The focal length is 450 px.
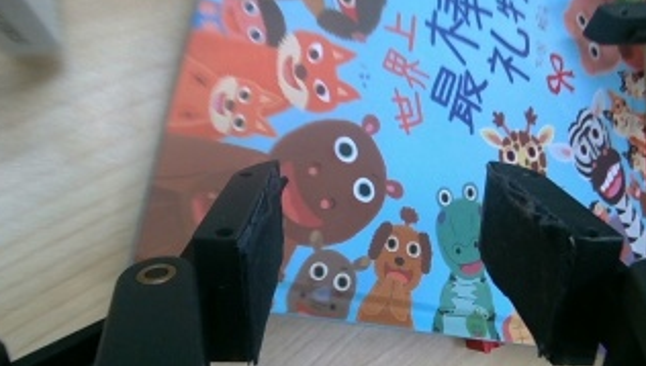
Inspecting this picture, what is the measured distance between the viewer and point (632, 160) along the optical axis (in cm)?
24.3

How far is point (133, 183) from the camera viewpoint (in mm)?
146

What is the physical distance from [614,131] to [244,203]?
0.24m

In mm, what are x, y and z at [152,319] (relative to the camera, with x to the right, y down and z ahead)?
(-23, 19, 61)

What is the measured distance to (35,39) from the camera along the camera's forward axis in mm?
125

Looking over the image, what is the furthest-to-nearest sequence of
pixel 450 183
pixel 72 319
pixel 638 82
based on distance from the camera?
pixel 638 82 → pixel 450 183 → pixel 72 319

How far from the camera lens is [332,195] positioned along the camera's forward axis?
154 mm

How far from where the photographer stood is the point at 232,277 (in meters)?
0.07

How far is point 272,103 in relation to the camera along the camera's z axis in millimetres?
150

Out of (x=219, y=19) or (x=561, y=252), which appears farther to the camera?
(x=219, y=19)

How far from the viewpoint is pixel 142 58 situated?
154 mm

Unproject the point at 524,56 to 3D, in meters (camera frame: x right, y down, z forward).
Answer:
(0.099, -0.062, 0.214)

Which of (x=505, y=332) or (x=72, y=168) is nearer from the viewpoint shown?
(x=72, y=168)

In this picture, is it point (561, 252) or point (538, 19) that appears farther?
point (538, 19)

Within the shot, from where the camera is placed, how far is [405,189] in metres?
0.17

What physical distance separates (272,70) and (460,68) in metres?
0.09

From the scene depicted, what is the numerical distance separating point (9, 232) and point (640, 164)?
0.976 ft

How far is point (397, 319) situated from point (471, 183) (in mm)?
66

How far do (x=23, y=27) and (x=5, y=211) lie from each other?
0.170 feet

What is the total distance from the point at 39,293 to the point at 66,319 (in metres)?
0.01

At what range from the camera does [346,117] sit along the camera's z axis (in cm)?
16.2

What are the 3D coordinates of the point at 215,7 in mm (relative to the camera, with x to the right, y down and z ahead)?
(-35, -57, 146)

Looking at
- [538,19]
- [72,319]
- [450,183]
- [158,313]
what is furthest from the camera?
[538,19]
